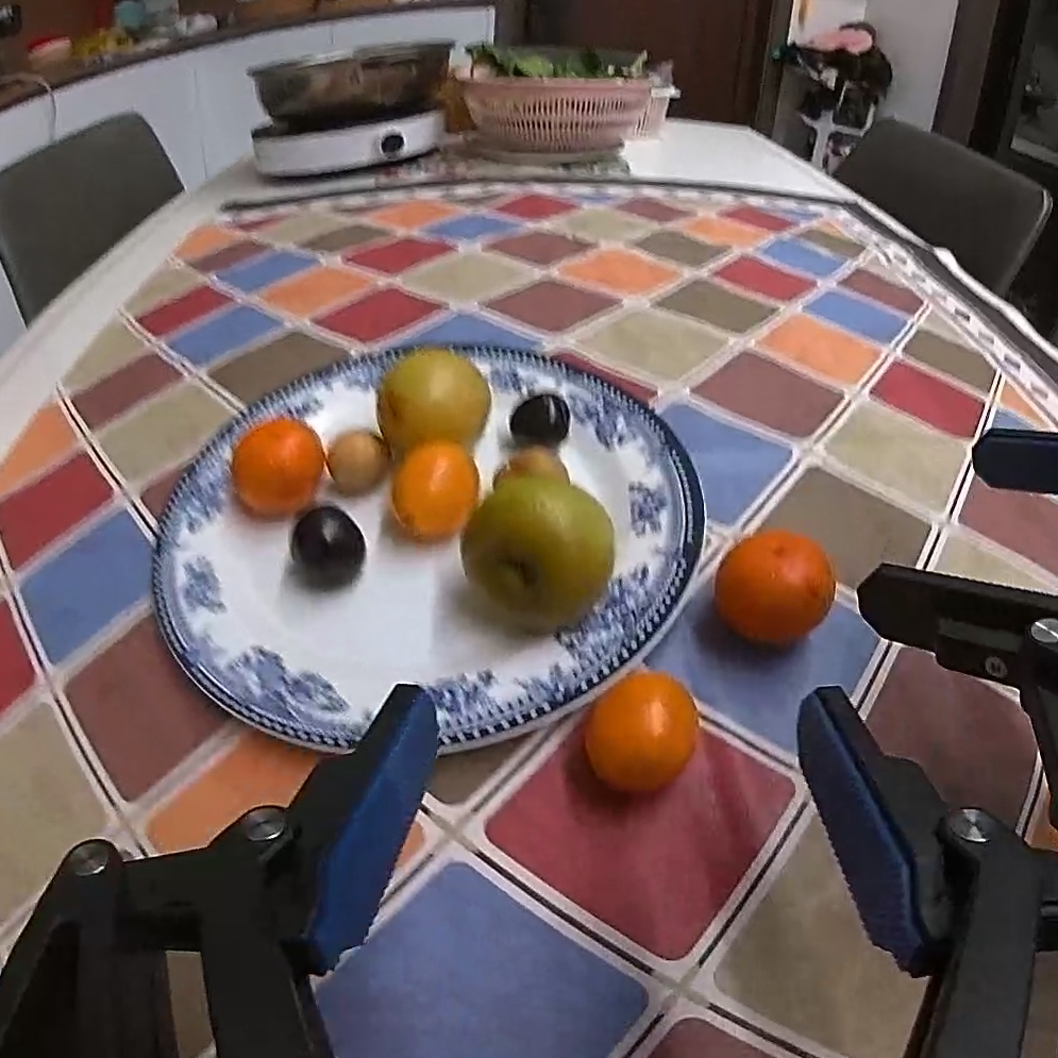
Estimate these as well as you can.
<question>Which border of the frame, left or right, lies nearest the large orange @ <774, 585>?</question>
<answer>Right</answer>
<question>If the image were mirrored left to right before planning, on which side, left or right, would the large orange @ <774, 585> appear?</question>
<answer>Left</answer>
<question>To set a cup down as far from the steel pan @ <352, 84> as possible, which side of the image should it go on, left or right?</question>
<answer>Right</answer>
<question>Which half, bottom or top, does the steel pan @ <352, 84> occupy after the frame is given a three-quarter turn clockwise?</question>
<answer>Bottom</answer>
